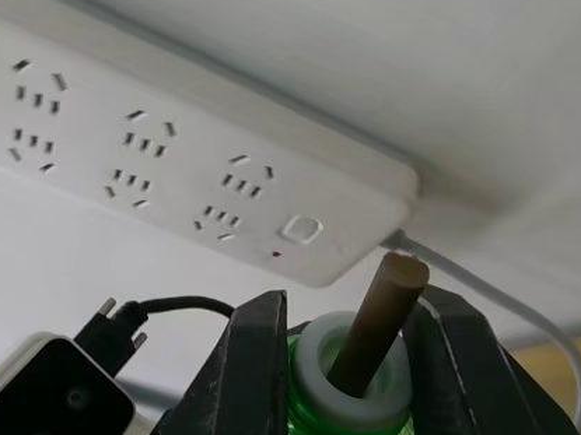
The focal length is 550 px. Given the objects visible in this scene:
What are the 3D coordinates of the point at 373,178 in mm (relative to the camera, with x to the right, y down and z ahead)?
(34, -16, 226)

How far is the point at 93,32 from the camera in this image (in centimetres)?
20.2

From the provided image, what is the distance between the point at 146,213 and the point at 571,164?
0.626ft

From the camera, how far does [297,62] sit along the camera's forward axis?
0.704ft

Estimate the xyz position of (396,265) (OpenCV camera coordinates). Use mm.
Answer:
(15, 7, 79)

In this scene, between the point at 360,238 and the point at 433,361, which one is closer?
the point at 433,361

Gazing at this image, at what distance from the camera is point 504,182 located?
250 millimetres

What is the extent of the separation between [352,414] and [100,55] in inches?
6.52

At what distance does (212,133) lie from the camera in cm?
21.6

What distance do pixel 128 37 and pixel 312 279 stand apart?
0.143 metres

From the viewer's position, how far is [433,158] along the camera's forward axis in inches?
9.69

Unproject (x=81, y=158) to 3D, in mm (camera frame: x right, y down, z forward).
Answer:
(-90, -25, 237)

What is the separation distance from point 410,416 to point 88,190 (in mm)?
205

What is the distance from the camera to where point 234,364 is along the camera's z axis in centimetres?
7.2

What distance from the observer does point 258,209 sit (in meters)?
0.246

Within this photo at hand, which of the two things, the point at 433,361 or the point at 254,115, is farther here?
the point at 254,115

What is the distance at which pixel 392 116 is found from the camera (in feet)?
0.753

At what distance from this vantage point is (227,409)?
66 millimetres

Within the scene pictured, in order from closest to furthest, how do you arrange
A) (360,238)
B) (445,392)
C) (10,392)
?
1. (445,392)
2. (10,392)
3. (360,238)

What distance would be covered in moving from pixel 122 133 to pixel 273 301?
0.509ft

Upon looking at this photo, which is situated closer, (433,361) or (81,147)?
(433,361)

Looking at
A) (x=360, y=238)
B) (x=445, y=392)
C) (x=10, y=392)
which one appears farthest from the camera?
(x=360, y=238)
